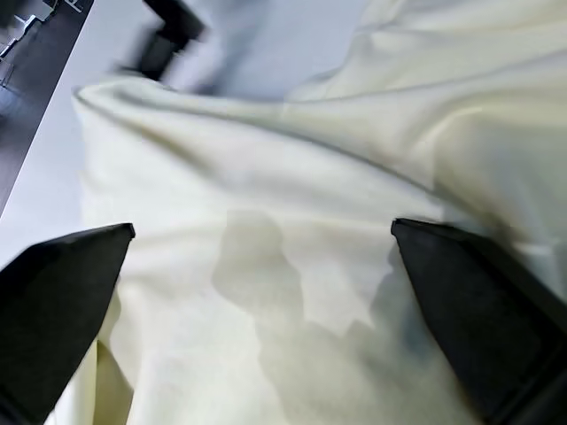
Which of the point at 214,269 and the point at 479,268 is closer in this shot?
the point at 479,268

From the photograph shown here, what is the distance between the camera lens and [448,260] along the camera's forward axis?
0.07 m

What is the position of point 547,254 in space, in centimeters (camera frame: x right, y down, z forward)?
(8.3, 0.9, 8.3)

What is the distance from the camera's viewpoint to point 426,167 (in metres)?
0.10

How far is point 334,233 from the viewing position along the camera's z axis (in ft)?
0.34

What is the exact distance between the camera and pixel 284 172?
115mm

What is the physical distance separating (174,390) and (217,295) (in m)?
0.04

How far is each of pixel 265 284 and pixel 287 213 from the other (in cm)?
3.0

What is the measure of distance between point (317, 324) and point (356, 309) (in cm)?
1.5

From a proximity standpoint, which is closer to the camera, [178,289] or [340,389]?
[340,389]

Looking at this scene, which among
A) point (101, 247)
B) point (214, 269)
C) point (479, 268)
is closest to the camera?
point (479, 268)

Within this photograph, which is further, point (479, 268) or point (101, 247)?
point (101, 247)

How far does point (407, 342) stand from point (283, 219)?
0.06m

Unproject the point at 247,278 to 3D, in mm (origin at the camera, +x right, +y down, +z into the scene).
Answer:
(-15, 22, 110)

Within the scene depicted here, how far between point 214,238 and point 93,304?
5.4 centimetres

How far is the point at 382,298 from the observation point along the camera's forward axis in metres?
0.09

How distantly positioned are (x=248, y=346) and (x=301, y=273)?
0.111 ft

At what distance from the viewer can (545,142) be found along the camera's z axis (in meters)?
0.09

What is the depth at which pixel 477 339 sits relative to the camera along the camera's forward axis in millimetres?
62

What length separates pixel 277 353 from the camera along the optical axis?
3.77 inches

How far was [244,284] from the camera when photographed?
0.359 ft

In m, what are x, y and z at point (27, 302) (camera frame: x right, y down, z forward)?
(-0.054, 0.016, 0.056)

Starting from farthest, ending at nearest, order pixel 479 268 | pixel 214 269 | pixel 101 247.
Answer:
pixel 214 269 → pixel 101 247 → pixel 479 268
